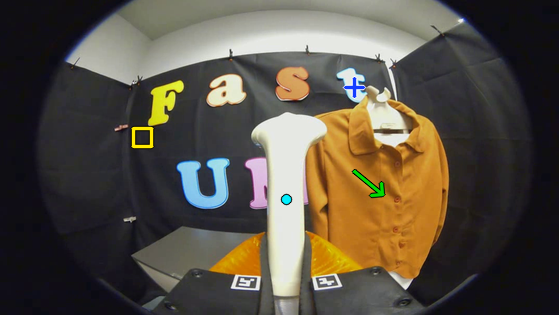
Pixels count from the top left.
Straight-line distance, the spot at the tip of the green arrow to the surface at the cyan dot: 324 millimetres.
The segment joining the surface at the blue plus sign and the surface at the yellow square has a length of 1432 millimetres.
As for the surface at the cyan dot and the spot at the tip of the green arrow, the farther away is the spot at the tip of the green arrow.
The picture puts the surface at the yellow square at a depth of 848 millimetres.
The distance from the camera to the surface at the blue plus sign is 945 millimetres.
